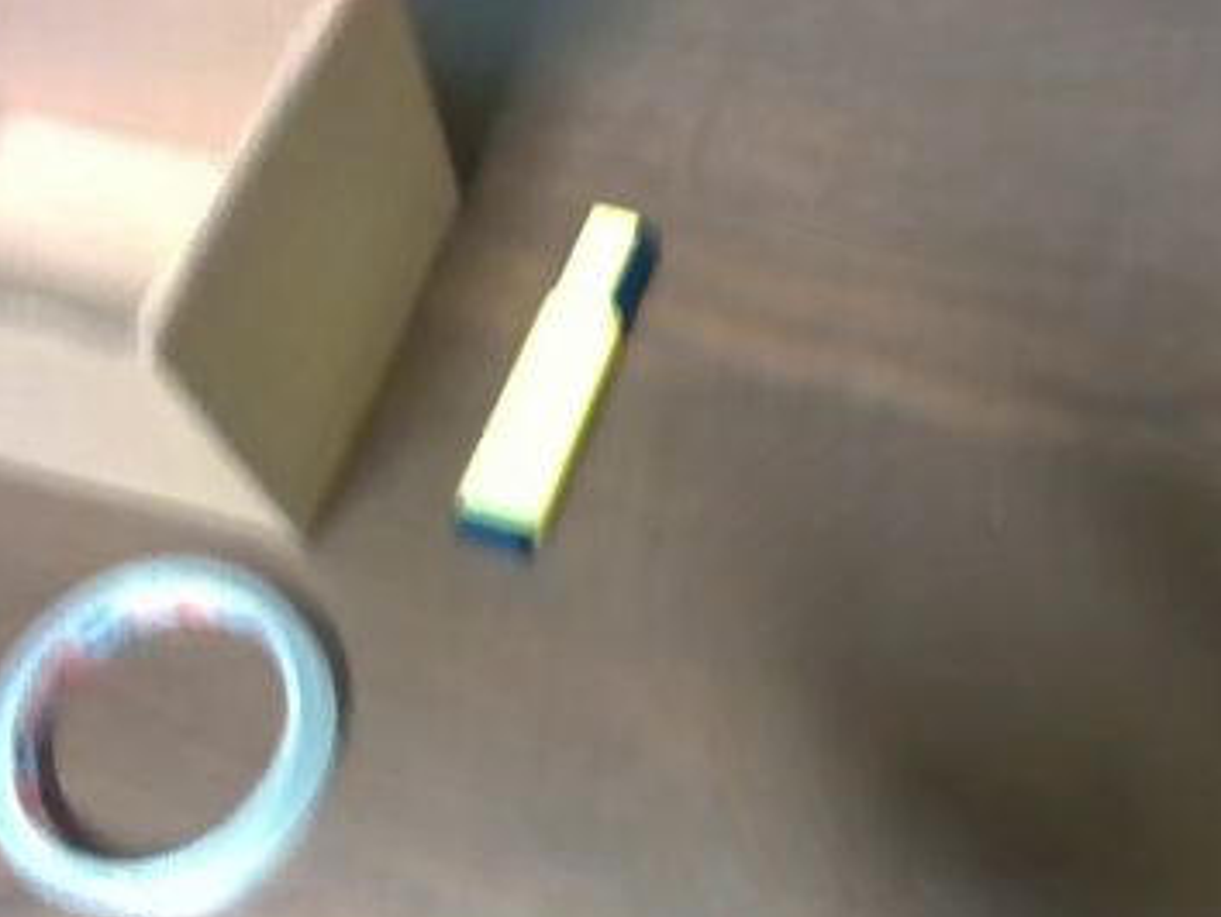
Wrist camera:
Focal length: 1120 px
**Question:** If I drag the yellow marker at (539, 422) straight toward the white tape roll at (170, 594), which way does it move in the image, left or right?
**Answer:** left

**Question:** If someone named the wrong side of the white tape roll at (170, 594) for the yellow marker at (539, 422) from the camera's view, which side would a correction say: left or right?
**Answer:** right

